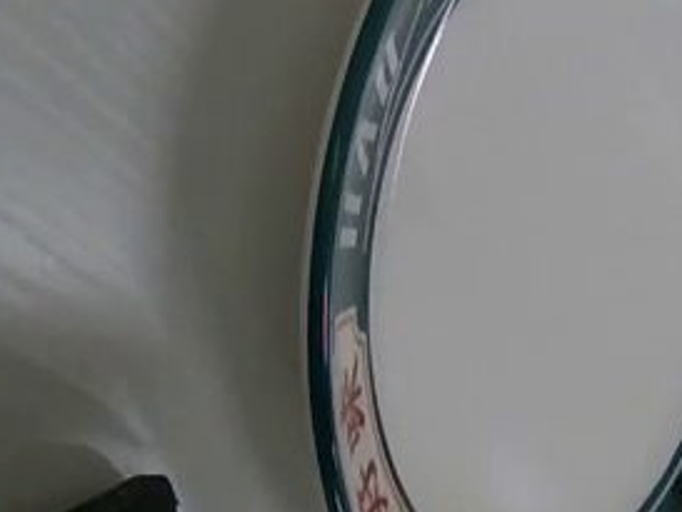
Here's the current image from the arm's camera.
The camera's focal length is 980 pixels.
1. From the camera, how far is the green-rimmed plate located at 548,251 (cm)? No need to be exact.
22 cm
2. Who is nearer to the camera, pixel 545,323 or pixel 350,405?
Pixel 350,405
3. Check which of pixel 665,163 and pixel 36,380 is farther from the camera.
Pixel 665,163
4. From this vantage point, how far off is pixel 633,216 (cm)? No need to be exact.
24 cm
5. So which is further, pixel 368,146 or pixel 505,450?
Pixel 505,450
